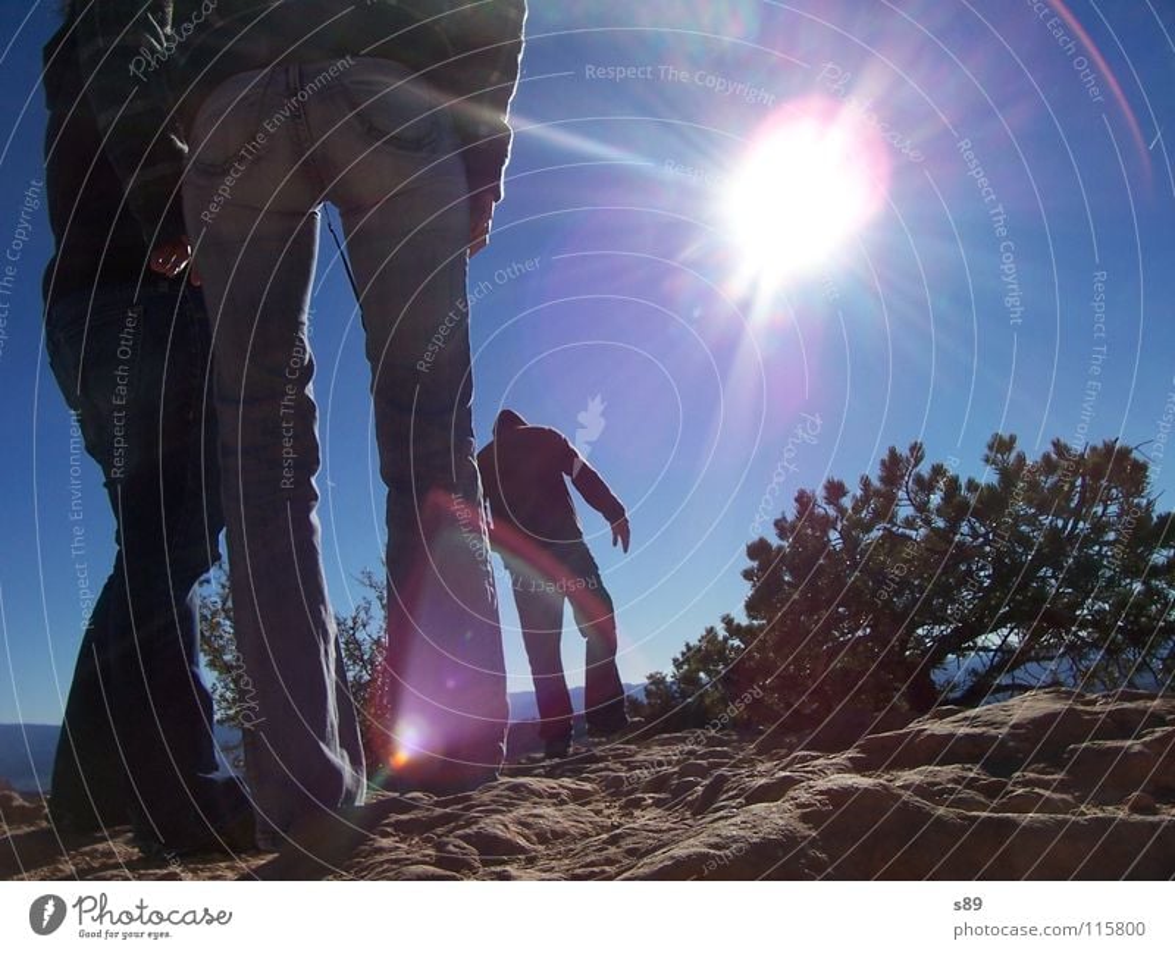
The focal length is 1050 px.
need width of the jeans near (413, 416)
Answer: About 0.32 m
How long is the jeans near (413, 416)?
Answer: About 0.98 m
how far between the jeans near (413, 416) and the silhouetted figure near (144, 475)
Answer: About 0.43 m
